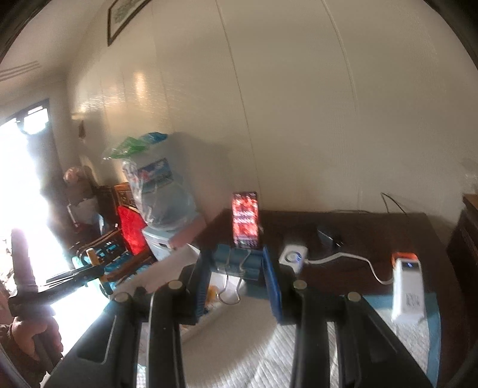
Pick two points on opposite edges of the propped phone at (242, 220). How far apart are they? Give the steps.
True span ≈ 7.5 cm
Endpoints: (232, 220), (258, 220)
Apparent span = 258 − 232 = 26 px
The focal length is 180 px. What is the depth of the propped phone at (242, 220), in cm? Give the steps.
Depth = focal length × true span / apparent span = 180 × 7.5 / 26 = 51.9 cm
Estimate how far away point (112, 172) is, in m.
1.364
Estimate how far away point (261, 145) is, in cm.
65.9
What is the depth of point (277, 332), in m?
0.273
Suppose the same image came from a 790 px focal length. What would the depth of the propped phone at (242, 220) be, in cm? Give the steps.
Depth = focal length × true span / apparent span = 790 × 7.5 / 26 = 227.9 cm
